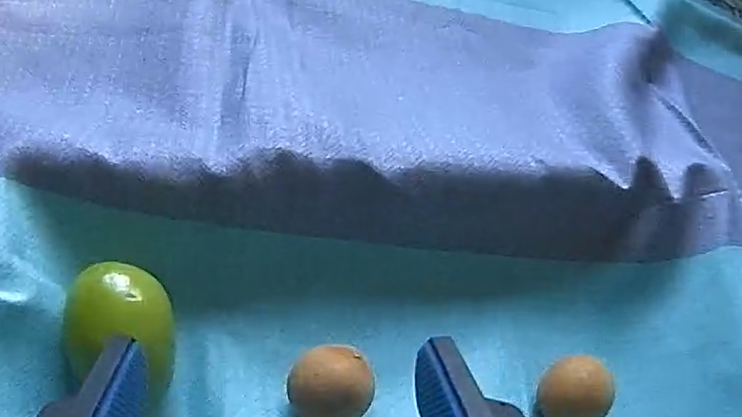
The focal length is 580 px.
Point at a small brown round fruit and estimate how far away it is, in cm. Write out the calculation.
Location: (330, 385)
Endpoints: (285, 387), (374, 387)
Size in the image = 374 - 285 = 89 px
Real size ≈ 2.6 cm
Depth = focal length · real size / size in the image = 580 · 2.6 / 89 = 16.9 cm
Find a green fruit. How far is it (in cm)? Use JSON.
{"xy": [119, 317], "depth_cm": 14.8}
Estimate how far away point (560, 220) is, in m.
0.202
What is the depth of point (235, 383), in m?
0.171
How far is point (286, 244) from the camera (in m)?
0.188
